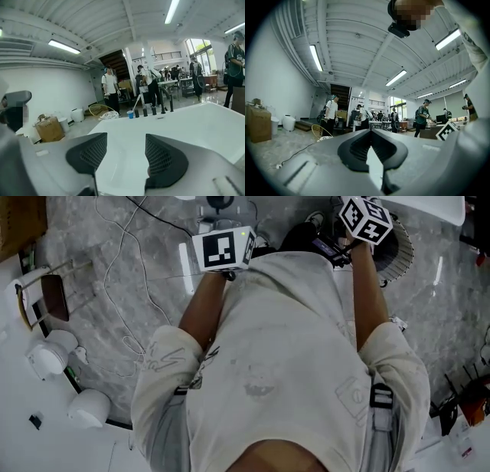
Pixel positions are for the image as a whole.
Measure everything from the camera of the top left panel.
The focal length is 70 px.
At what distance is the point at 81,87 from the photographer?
3553 mm

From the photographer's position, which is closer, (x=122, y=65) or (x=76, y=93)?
(x=76, y=93)

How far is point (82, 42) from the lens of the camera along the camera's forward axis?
1833mm

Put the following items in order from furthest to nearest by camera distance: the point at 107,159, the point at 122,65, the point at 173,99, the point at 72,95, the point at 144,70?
1. the point at 122,65
2. the point at 72,95
3. the point at 173,99
4. the point at 144,70
5. the point at 107,159

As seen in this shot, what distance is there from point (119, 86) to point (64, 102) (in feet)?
7.86

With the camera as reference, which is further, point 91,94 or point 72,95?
point 91,94

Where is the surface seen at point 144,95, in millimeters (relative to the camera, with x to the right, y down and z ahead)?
(741, -100, 2385)

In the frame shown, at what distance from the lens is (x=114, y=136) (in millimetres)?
836

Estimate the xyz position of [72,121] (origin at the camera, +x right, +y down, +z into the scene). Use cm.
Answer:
(-216.6, 99.0, 267.1)

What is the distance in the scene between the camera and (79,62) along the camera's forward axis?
3286 millimetres

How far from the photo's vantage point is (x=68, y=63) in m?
2.45

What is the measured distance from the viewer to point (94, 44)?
2318 millimetres

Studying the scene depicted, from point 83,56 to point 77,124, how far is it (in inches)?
113.59

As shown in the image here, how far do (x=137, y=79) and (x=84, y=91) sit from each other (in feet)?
9.45

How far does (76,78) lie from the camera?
331.3cm

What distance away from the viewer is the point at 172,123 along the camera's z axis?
651 millimetres

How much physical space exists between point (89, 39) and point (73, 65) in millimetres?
1469
